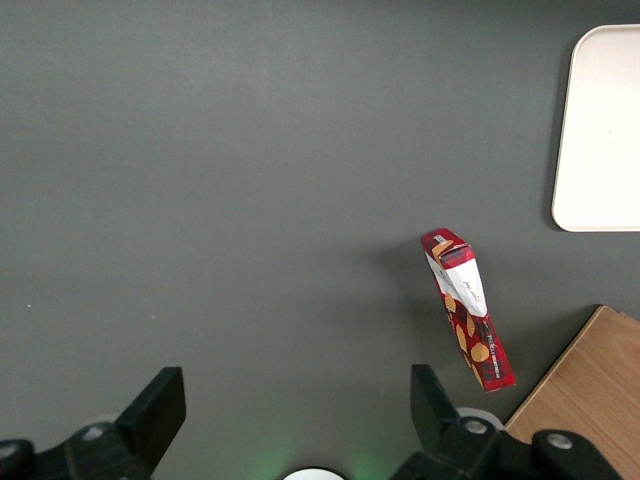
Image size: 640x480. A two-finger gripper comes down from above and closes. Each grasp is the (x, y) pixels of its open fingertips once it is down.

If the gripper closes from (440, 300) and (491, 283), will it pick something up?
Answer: Yes

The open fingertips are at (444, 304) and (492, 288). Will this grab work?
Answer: Yes

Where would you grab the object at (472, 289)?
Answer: [[457, 343], [507, 324]]

